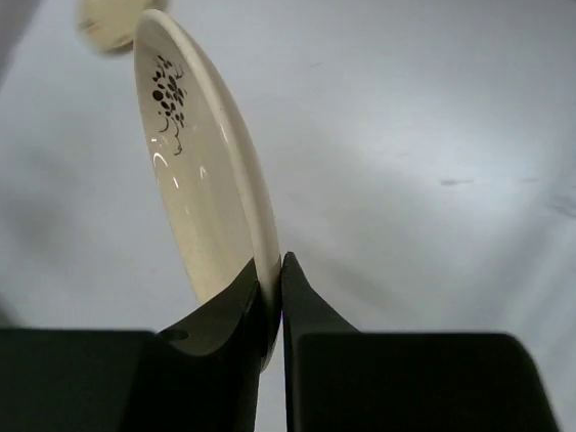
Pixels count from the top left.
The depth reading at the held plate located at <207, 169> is 19.4cm.
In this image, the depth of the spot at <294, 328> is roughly 7.9cm.
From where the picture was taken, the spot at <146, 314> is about 53.4cm away.
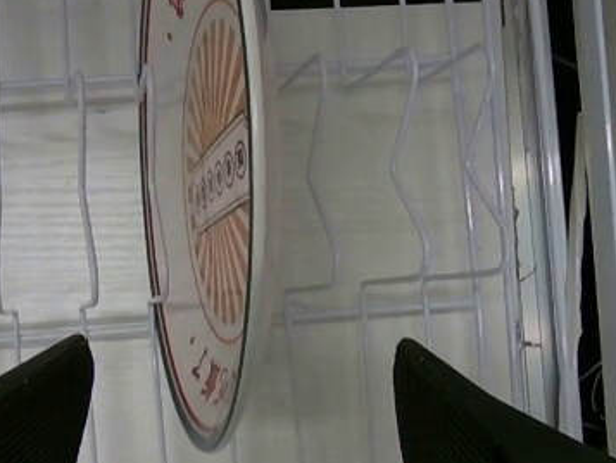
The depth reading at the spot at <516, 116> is 33.3cm.
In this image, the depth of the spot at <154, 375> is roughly 30.9cm.
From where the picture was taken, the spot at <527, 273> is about 32.9cm away.
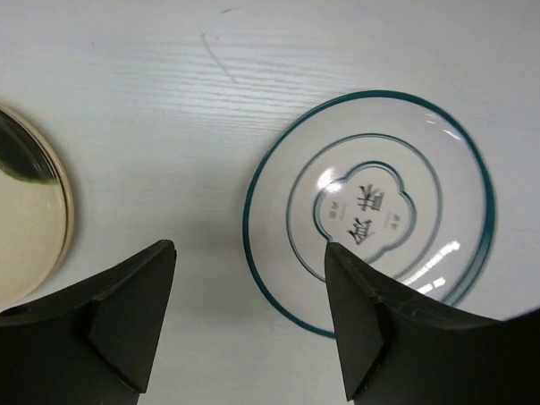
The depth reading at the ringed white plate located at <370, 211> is 27.6cm.
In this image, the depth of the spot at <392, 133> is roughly 26.7cm.
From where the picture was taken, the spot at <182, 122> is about 25.1cm away.
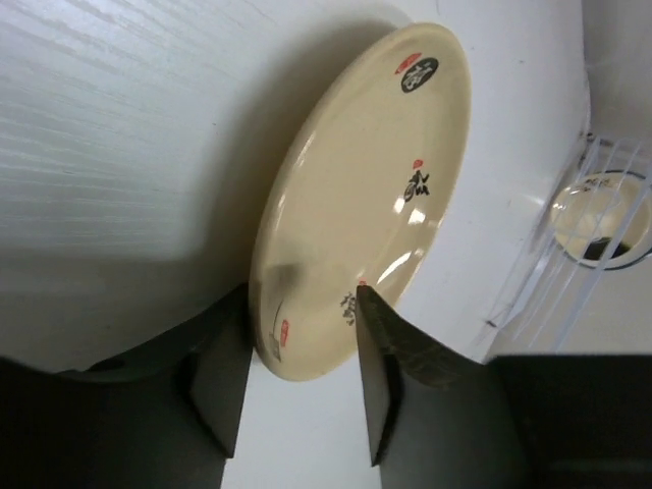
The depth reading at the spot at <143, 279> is 11.2cm.
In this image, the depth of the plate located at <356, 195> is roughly 17.5cm.
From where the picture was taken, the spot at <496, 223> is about 43.9cm away.
